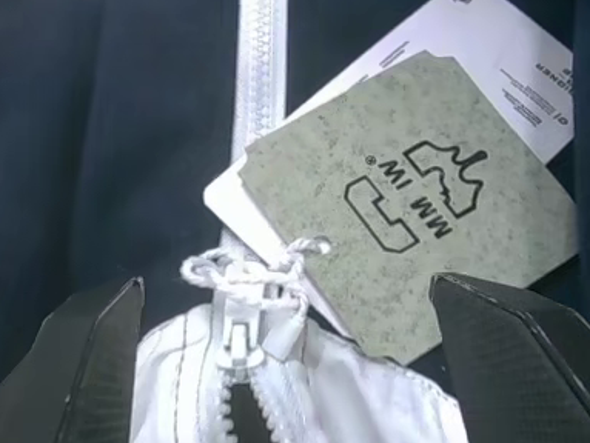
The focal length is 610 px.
**Need to know if the white zipper at x=261, y=22 is further from the camera than pixel x=157, y=271. (yes/no)**
yes

**How far away from the viewer does pixel x=157, y=189 sit? No need to be exact.**
Somewhere near 15 centimetres.

**what depth is pixel x=581, y=116 at
No need to be exact.**
The depth is 15 centimetres.

**In this picture, how far from the camera is pixel x=196, y=59? No need to be exact.**
Pixel x=196, y=59 sits about 16 centimetres away.

**Along the viewing direction, how far away is pixel x=459, y=43? No need to be exact.**
Roughly 17 centimetres from the viewpoint.

**Estimate how far from the lens pixel x=519, y=14 is. No need to be exact.**
I'd estimate 17 centimetres.

